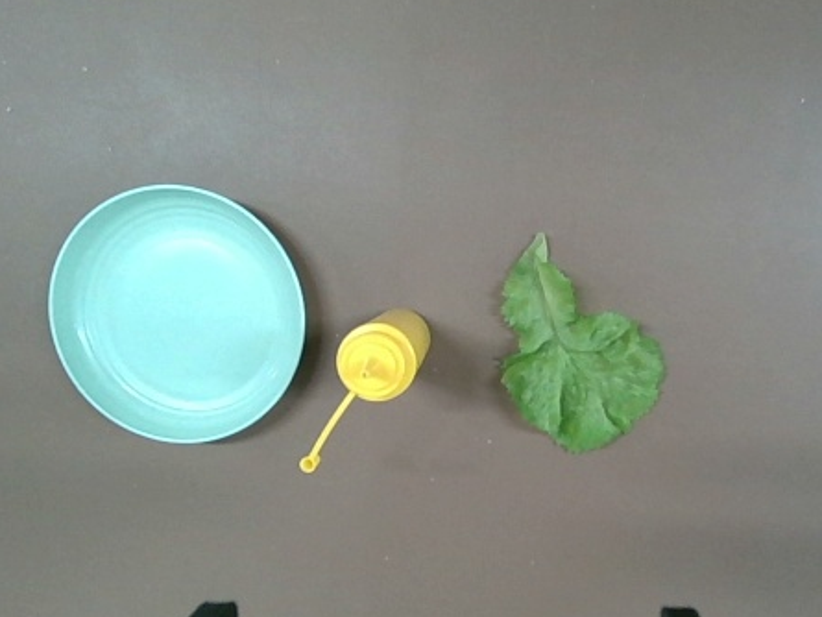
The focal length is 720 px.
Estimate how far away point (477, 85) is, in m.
0.536
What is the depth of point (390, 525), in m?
0.595
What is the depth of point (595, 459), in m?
0.582
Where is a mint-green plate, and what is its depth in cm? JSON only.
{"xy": [178, 313], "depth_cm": 56.4}
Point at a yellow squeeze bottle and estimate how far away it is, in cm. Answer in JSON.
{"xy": [385, 355], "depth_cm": 41.9}
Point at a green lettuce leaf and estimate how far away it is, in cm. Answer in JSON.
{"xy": [577, 366], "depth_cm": 55.9}
